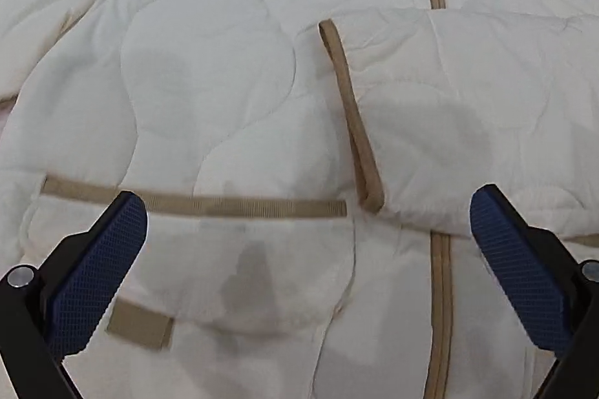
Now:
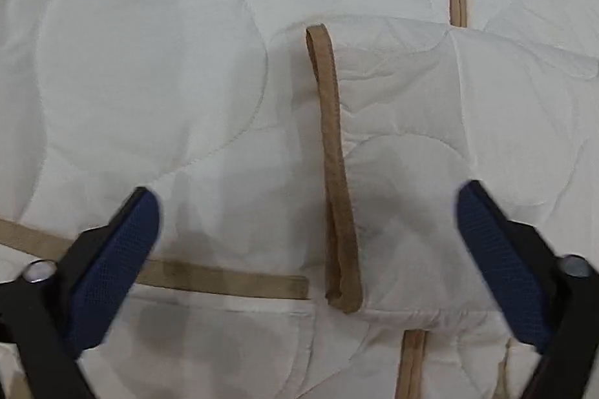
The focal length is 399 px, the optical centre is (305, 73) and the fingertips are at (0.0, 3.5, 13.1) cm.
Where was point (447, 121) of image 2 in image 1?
[431, 71]
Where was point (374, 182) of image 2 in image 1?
[380, 114]
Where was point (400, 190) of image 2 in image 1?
[401, 118]
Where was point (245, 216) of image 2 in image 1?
[292, 157]
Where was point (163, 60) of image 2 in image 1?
[219, 60]
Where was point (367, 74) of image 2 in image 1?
[364, 45]
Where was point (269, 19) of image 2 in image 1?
[292, 23]
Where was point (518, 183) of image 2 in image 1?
[497, 109]
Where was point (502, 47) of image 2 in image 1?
[473, 18]
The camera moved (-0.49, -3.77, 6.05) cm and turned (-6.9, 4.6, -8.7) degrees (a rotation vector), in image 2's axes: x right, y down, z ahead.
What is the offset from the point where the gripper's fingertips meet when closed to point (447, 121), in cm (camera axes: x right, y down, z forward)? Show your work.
Match in image 1: (431, 71)
Lens distortion: small
Corrected for the turn = (431, 71) rotated by (6.9, -4.6, 8.7) degrees = (400, 40)
Parallax in y = 40 - 121 = -81 px
Pixels from centre = 40 - 73 = -33 px
Depth = (focal length · move down - pixels from centre · move ahead) / parallax = (399 · (-3.77) - (-33) · 6.05) / (-81) = (-1504.23 - (-199.65)) / (-81) = -1304.58 / (-81) = 16.1 cm
Right of the camera ≈ 6.0 cm
Down from the camera ≈ 2.0 cm
From the fingertips = (right, down, depth) - fingertips = (6.0, 2.0, 16.1) - (0.0, 3.5, 13.1) = (6.0, -1.5, 3.0) cm
If I closed now, would that point be between the fingertips? no
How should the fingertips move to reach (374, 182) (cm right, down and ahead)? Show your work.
Match in image 1: (380, 114)
Lens distortion: small
Corrected for the turn = (380, 114) rotated by (6.9, -4.6, 8.7) degrees = (344, 74)
Parallax in y = 74 - 182 = -108 px
Pixels from centre = 74 - 73 = 1 px
Depth = (focal length · move down - pixels from centre · move ahead) / parallax = (399 · (-3.77) - 1 · 6.05) / (-108) = (-1504.23 - 6.05) / (-108) = -1510.28 / (-108) = 14.0 cm
Right of the camera ≈ 2.5 cm
Down from the camera ≈ 4.0 cm
From the fingertips = (right, down, depth) - fingertips = (2.5, 4.0, 14.0) - (0.0, 3.5, 13.1) = (2.5, 0.5, 0.9) cm
If I closed now, would that point be between the fingertips? maybe
